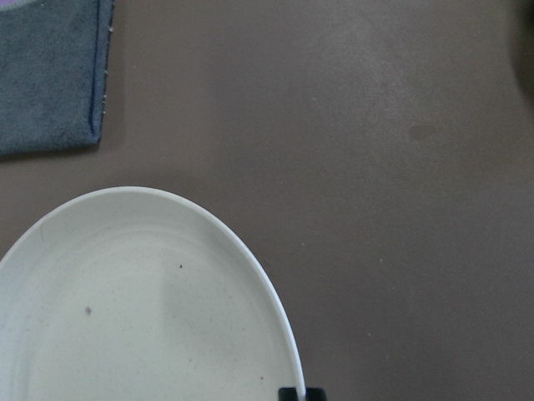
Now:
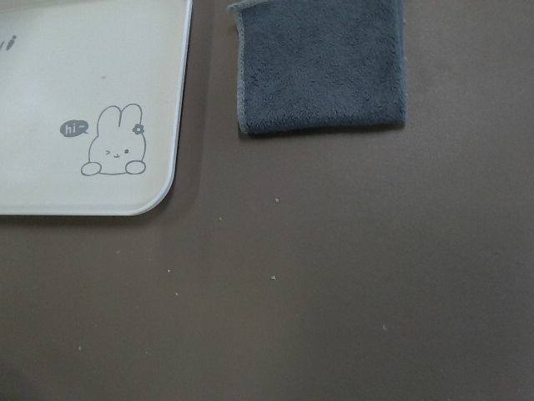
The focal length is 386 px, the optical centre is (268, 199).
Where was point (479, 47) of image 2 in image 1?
[181, 54]
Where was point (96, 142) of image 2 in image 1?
out of view
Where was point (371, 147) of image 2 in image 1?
[66, 172]
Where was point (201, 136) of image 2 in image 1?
out of view
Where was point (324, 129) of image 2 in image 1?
[25, 153]
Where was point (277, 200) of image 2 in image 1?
out of view
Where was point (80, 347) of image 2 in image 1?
out of view
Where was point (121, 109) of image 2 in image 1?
out of view
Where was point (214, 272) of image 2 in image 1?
out of view
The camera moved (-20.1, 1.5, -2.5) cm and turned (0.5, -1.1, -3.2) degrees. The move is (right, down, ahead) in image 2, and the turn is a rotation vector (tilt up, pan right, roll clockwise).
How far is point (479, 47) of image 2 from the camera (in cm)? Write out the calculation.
In image 1: (181, 54)
Lens distortion: small
Corrected for the turn = (181, 54) rotated by (-0.5, 1.1, 3.2) degrees = (197, 54)
Parallax in x = 197 − 479 = -282 px
Pixels from centre = 197 − 268 = -71 px
Depth = (focal length × move right − pixels from centre × move ahead) / parallax = (386 × (-20.1) − (-71) × (-2.5)) / (-282) = (-7758.6 − 177.5) / (-282) = -7936.1 / (-282) = 28.1 cm
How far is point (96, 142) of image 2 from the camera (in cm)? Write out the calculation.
In image 1: out of view, so can't triangulate
Estimated depth ≈ 33.3 cm
